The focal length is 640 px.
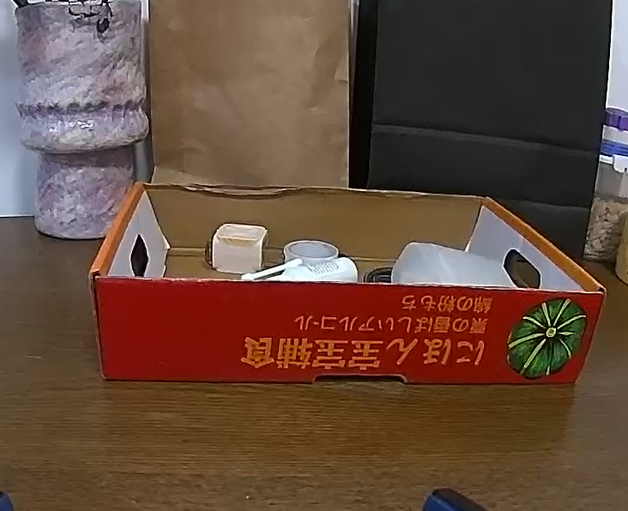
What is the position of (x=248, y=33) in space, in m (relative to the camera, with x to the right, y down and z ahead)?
(-0.060, -0.224, 0.617)

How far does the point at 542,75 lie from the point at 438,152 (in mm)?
139

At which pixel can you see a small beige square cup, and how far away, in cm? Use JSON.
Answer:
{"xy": [238, 246], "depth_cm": 54.1}

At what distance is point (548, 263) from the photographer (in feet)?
1.555

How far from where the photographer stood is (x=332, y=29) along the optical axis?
626mm

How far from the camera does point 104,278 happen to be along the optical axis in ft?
1.148

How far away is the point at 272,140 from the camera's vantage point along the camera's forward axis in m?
0.637

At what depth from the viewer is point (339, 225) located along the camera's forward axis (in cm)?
59.4

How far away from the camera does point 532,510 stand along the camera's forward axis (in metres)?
0.295

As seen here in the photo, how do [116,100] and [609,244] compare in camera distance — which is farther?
[609,244]

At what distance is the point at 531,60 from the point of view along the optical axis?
0.598 m

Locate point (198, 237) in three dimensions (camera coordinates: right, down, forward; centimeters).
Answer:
(-10.5, -1.8, 58.0)

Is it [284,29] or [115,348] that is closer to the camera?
[115,348]

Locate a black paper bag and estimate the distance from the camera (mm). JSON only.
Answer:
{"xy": [485, 83], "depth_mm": 604}

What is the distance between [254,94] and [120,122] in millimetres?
136

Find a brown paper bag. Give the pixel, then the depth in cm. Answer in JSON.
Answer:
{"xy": [249, 83], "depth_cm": 62.6}

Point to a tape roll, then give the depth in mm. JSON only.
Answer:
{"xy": [311, 252], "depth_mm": 549}

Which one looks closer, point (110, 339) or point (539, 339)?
point (110, 339)

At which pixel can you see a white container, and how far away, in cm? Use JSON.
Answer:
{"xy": [451, 265], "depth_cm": 43.8}

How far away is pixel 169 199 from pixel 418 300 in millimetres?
278

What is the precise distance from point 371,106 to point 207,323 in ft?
1.072

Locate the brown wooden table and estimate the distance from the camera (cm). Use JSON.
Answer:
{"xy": [138, 452], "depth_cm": 31.4}

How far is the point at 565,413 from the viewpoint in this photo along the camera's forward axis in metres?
0.384
